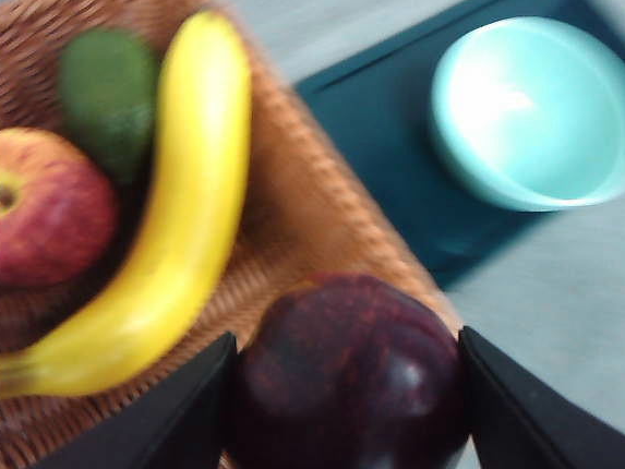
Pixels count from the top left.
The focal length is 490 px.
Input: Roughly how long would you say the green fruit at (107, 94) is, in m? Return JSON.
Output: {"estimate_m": 0.074}
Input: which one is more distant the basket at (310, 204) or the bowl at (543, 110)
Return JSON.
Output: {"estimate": "bowl"}
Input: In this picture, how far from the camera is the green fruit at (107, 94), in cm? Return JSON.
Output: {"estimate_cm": 24.4}
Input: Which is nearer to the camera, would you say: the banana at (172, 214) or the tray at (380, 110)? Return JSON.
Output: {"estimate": "banana"}
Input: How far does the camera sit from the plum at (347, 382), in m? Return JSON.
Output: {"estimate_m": 0.095}
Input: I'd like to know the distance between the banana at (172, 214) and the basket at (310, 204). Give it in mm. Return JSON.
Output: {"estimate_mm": 69}
